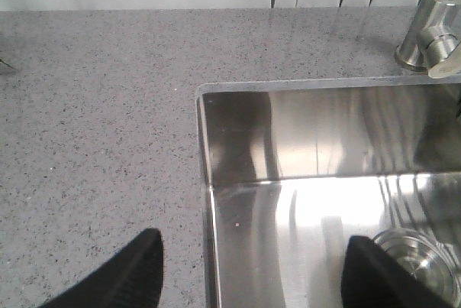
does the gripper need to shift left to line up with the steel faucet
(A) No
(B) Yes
A

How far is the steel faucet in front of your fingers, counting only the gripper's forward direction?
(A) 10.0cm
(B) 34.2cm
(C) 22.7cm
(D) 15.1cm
B

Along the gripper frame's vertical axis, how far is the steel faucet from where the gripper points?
1.8cm up

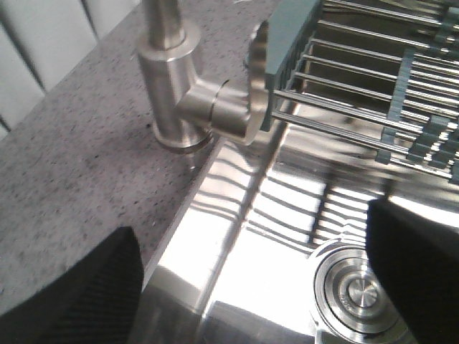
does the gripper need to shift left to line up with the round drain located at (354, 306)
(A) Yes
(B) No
B

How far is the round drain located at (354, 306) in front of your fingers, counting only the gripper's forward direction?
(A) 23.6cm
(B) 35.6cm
A

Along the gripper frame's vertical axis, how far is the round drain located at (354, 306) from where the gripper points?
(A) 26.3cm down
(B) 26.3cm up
A

